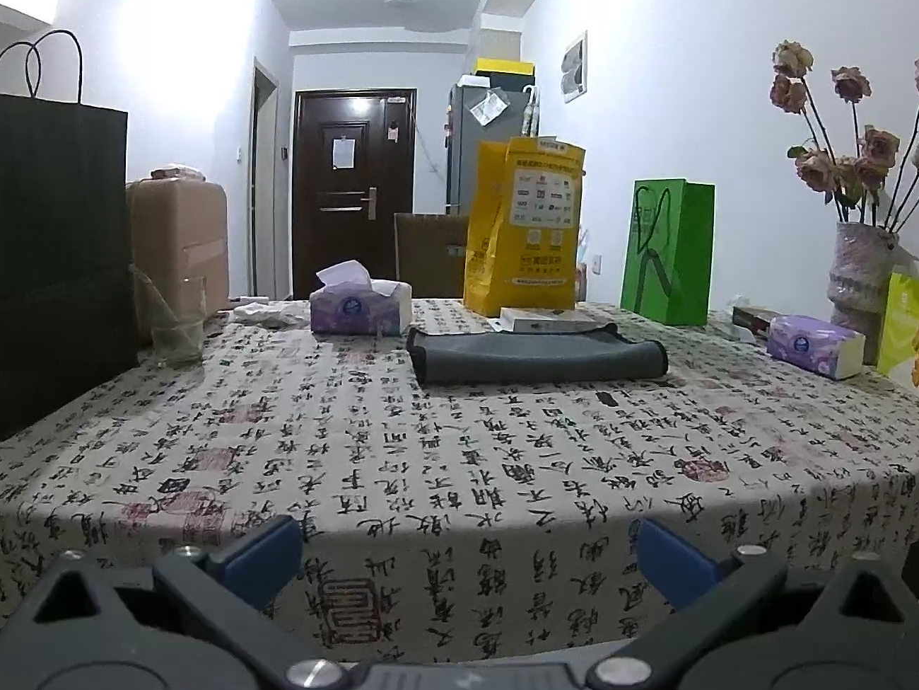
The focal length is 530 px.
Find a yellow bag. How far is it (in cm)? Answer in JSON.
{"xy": [523, 229], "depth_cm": 83.0}
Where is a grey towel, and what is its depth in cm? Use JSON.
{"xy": [534, 355], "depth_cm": 57.9}
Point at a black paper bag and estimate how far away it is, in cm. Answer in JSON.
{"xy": [25, 257], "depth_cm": 35.4}
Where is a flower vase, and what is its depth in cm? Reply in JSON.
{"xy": [858, 279], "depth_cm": 69.7}
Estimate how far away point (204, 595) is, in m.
0.07
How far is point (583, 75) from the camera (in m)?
2.25
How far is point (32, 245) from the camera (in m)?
0.36
